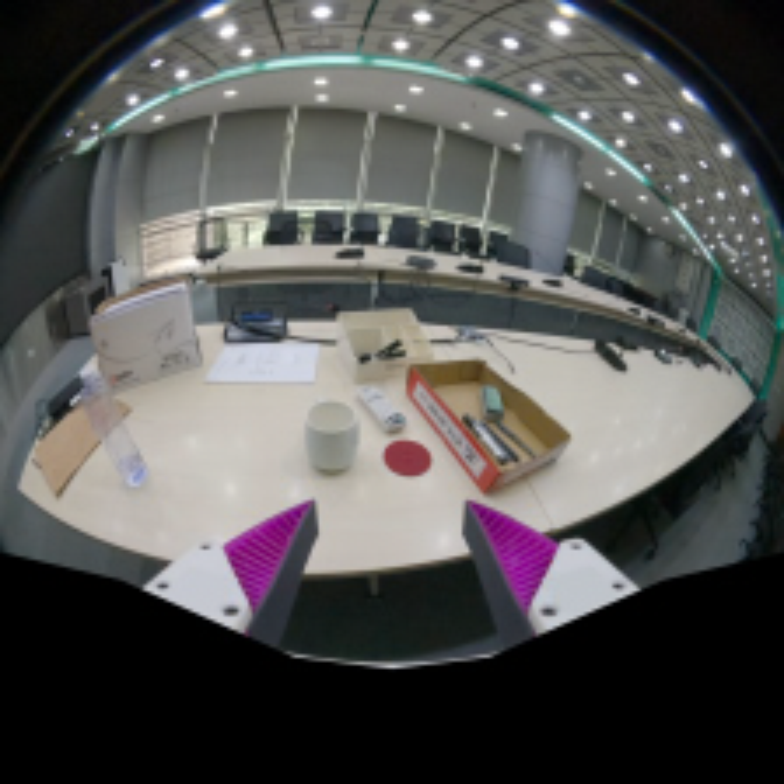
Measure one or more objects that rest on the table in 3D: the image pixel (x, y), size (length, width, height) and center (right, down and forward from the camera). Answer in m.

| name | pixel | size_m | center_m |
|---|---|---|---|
| white ceramic cup | [330, 428] | [0.087, 0.086, 0.101] | [-0.099, 0.082, 0.508] |

